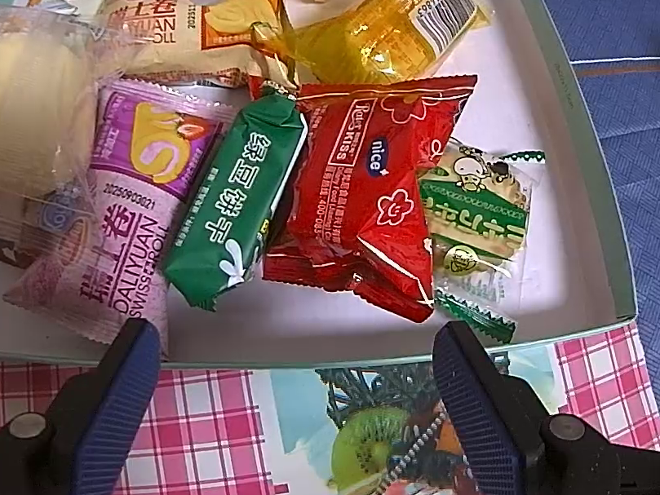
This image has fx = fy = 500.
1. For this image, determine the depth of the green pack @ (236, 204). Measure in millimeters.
about 163 millimeters
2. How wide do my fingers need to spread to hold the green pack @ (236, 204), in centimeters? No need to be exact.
about 3 centimeters
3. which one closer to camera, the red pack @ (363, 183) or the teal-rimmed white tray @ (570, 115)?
the red pack
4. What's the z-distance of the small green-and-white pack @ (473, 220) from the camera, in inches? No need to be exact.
about 7 inches
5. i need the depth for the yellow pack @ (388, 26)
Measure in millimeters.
about 193 millimeters
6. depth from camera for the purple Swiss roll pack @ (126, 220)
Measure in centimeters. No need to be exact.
about 16 centimeters
